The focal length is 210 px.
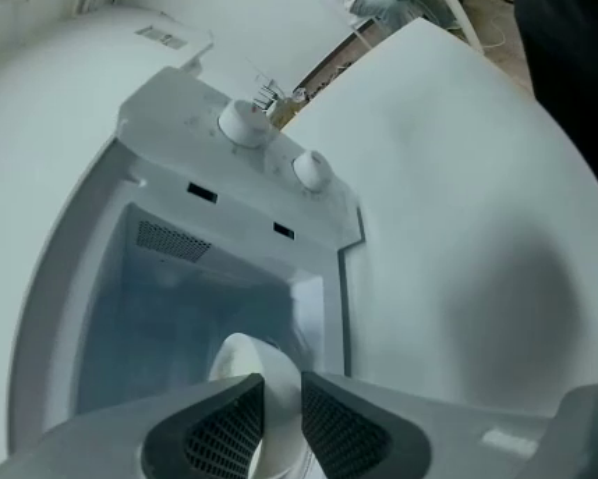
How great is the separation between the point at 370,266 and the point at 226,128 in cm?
19.0

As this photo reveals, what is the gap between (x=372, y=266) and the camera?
22.2 cm

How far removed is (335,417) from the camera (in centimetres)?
6.8

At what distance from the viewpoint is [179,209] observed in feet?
0.44

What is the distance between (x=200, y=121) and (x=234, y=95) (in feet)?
9.12

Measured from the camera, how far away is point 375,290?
8.11 inches

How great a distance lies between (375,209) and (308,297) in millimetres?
137

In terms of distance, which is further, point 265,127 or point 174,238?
point 265,127

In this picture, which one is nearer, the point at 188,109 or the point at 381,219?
the point at 188,109

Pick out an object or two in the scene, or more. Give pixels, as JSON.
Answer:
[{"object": "bowl", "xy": [243, 358]}]

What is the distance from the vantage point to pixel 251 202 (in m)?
0.17

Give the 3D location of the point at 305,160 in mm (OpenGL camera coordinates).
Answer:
(7, 72, -190)

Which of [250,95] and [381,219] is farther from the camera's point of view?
[250,95]

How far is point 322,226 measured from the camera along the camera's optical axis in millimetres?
208

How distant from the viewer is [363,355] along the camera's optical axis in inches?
7.07

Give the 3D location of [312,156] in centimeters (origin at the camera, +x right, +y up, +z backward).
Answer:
(1.3, 7.8, -19.4)

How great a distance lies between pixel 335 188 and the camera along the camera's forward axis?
22.8 centimetres

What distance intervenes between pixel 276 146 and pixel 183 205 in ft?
0.32
